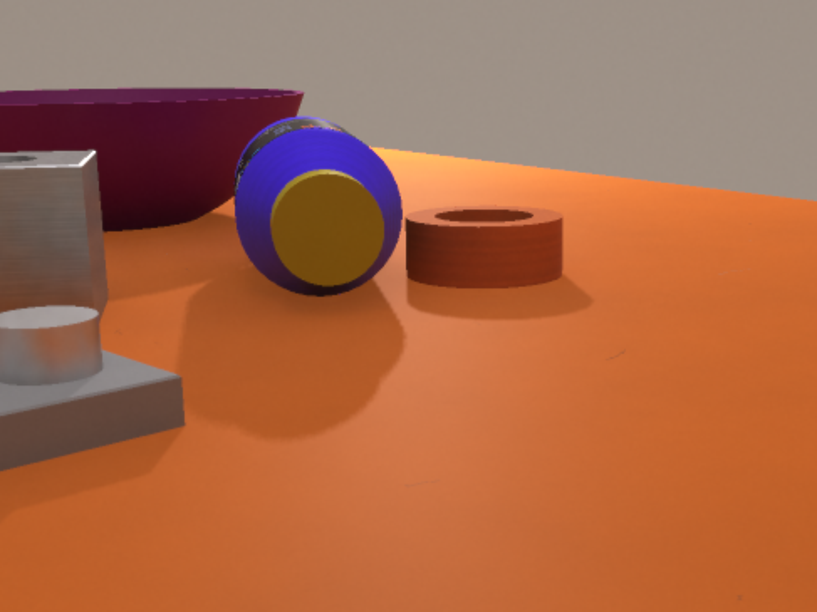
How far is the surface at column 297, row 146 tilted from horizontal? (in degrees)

Roughly 32 degrees.

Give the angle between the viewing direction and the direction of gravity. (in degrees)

Roughly 78 degrees.

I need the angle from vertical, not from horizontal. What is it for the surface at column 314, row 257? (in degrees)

Roughly 0 degrees.

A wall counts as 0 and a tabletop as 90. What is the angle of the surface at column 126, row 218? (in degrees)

Roughly 59 degrees.

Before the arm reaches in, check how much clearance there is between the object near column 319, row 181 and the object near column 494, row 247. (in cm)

Roughly 0.5 centimetres.

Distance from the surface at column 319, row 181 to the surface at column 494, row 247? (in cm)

Roughly 6.9 centimetres.

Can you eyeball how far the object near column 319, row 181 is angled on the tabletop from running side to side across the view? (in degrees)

Roughly 82 degrees.

